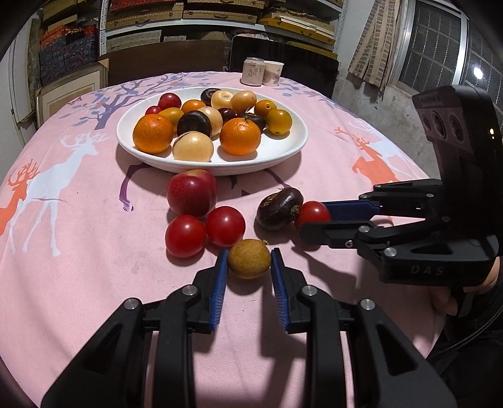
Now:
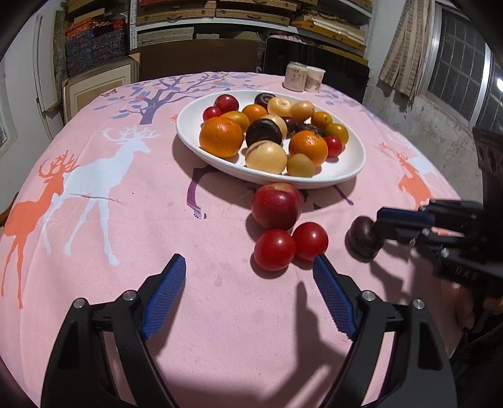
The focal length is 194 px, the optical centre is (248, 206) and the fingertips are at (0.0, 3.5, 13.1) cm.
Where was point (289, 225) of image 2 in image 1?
[203, 211]
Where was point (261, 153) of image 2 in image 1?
[183, 144]
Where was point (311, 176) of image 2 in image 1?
[237, 161]
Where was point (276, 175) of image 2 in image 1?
[197, 163]
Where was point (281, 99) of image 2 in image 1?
[224, 92]
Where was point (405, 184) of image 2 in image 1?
[360, 166]
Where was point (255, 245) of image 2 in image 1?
[166, 232]
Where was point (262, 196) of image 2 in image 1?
[173, 184]
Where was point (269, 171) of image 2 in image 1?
[192, 160]
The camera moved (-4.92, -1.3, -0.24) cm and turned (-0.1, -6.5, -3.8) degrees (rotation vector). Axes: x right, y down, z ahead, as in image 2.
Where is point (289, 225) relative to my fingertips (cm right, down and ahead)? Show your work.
Match in image 1: (203, 211)
Lens distortion: small
With the camera's turn undone = (203, 211) rotated by (0.1, 6.5, 3.8) degrees = (225, 208)
Disparity in x = 225 - 289 = -64 px
Pixels from centre = 225 - 248 = -23 px
Depth = (focal length * move right - pixels from centre * move ahead) / disparity = (194 * (-4.92) - (-23) * (-0.24)) / (-64) = (-954.48 - 5.52) / (-64) = -960 / (-64) = 15.0 cm
Right of the camera = (x - centre x) * depth / focal length = (289 - 248) * 15.0 / 194 = 3.2 cm
Down from the camera = (y - centre y) * depth / focal length = (225 - 206) * 15.0 / 194 = 1.5 cm
From the fingertips = (right, down, depth) - fingertips = (3.2, 1.5, 15.0) - (0.0, 3.5, 13.1) = (3.2, -2.0, 1.9) cm
Would closing now pinch that exact spot? no
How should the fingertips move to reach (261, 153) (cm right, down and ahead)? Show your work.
Match in image 1: (183, 144)
Lens distortion: too large to triangulate
Depth ≈ 17.3 cm
Right of the camera ≈ 1.2 cm
Down from the camera ≈ -4.9 cm
From the fingertips = (right, down, depth) - fingertips = (1.2, -4.9, 17.3) - (0.0, 3.5, 13.1) = (1.2, -8.4, 4.2) cm
Would closing now pinch that exact spot? no
